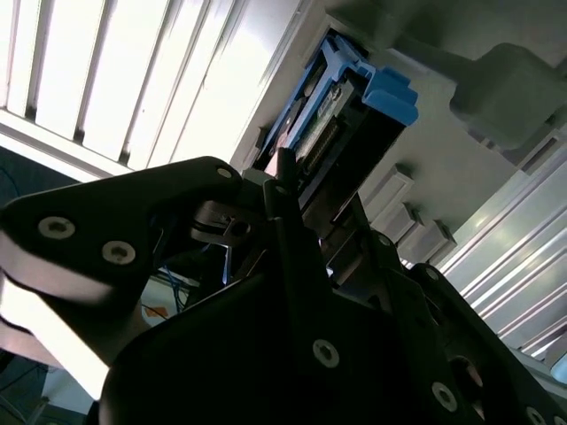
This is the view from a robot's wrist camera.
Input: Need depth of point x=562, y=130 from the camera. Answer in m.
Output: 0.240 metres.
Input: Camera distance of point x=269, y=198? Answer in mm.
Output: 110 millimetres.
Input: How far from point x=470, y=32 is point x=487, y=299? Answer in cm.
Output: 26.7 centimetres.
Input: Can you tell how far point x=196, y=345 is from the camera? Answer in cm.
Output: 6.5 centimetres.
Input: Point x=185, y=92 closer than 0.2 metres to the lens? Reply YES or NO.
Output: NO.
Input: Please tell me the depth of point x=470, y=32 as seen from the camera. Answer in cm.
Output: 23.1 centimetres.
